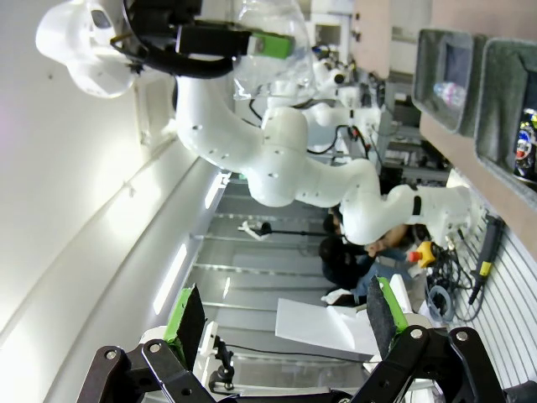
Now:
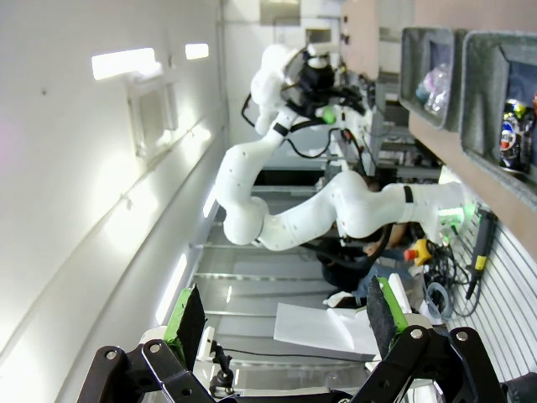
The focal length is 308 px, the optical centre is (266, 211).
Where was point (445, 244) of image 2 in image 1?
[451, 248]
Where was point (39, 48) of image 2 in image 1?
hidden
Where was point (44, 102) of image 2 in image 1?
[48, 89]
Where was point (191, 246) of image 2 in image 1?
[192, 236]
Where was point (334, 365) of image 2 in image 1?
[330, 362]
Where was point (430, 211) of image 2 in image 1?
[437, 214]
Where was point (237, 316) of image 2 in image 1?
[234, 308]
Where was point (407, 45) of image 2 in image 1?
[423, 47]
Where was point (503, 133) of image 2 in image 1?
[519, 142]
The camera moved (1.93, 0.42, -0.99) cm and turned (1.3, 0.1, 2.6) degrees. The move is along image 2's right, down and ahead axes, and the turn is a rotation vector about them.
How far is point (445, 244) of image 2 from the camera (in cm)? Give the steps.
Same point in image 1: (451, 248)
Lens distortion: too large to triangulate
Depth ≈ 79.6 cm
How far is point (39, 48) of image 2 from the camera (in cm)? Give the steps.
Same point in image 1: hidden, so can't triangulate
Depth ≈ 127.0 cm
